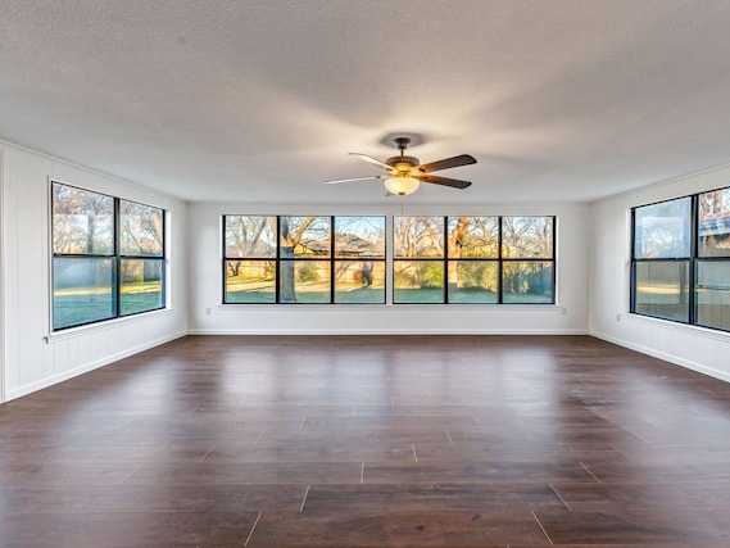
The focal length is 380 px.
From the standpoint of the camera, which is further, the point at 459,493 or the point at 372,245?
the point at 372,245

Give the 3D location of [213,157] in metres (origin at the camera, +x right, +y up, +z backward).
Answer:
(-1.56, 1.20, -4.00)

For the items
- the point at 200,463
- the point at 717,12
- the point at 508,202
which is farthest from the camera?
the point at 508,202

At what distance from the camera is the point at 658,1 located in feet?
5.16

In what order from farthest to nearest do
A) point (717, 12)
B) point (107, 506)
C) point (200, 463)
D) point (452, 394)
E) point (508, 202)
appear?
1. point (508, 202)
2. point (452, 394)
3. point (200, 463)
4. point (107, 506)
5. point (717, 12)

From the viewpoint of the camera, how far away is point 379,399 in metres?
3.54

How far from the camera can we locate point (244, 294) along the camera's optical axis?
713 cm

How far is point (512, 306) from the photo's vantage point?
6.86m

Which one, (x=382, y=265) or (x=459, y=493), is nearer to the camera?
(x=459, y=493)

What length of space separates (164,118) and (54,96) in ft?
2.09

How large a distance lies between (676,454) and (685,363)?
2937 mm

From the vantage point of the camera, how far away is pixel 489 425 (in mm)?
2942

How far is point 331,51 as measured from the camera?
6.52 ft

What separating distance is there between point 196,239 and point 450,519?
21.1ft

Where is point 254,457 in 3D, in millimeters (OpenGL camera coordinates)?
(-715, -1196, -2516)

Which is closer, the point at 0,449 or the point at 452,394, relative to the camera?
the point at 0,449

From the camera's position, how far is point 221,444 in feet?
8.86

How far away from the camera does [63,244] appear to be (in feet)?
14.6

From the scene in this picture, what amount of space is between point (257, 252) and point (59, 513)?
5.42m

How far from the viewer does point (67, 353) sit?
14.4 feet

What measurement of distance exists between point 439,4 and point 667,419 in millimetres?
3458

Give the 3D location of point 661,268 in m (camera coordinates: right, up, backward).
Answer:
(4.16, 0.07, -5.19)

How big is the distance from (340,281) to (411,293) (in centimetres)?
133
